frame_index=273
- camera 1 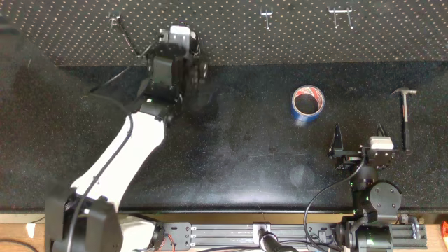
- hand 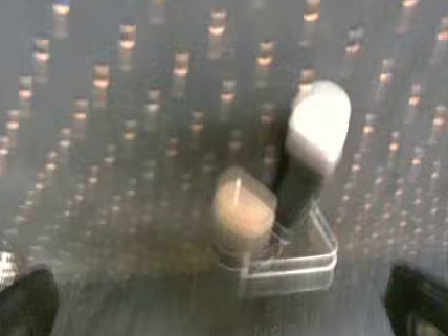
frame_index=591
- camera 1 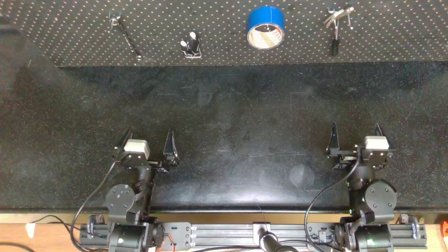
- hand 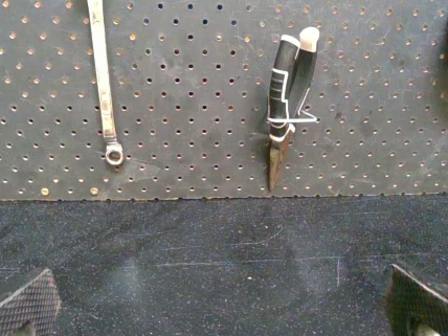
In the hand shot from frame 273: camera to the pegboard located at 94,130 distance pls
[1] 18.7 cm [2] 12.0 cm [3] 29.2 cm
2
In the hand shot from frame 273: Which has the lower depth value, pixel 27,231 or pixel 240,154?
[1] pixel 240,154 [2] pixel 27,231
1
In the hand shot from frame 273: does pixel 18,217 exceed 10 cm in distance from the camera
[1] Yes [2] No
1
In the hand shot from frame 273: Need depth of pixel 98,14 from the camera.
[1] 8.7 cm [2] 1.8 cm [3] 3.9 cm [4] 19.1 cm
1
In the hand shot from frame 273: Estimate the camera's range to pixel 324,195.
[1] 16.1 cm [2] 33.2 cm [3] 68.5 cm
1
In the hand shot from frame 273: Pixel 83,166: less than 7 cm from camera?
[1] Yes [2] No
2
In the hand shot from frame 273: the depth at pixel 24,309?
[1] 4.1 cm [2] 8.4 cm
2
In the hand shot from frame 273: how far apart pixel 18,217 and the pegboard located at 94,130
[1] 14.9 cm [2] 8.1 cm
2
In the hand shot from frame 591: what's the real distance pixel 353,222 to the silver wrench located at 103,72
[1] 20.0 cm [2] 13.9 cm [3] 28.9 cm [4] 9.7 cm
3
